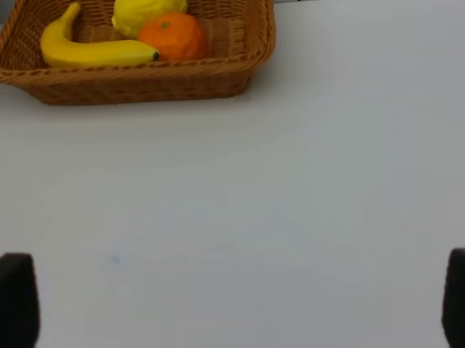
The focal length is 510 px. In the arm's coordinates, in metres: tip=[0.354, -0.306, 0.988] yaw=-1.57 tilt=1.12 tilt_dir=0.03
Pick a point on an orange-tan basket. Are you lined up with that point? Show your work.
Orange-tan basket: pixel (135, 88)
Going straight down, the gripper lands: below the picture
Offset right in the picture ≈ -0.115 m
Offset up in the picture ≈ 0.347 m
Picture right, in the arm's axes = (cos(yaw), sin(yaw)) = (cos(-1.57), sin(-1.57)) = (0.001, -1.000)
Picture up, in the arm's axes = (-sin(yaw), cos(yaw)) = (1.000, 0.001)
Move = offset right × picture right + offset up × picture up = -0.115 × (0.001, -1.000) + 0.347 × (1.000, 0.001) = (0.347, 0.115) m
New position = tip + move = (0.354, -0.306) + (0.347, 0.115) = (0.701, -0.191) m
Distance to move = √(0.347² + 0.115²) = 0.366 m
Lined up (within 0.02 m)? 0.366 ≥ 0.02, so no
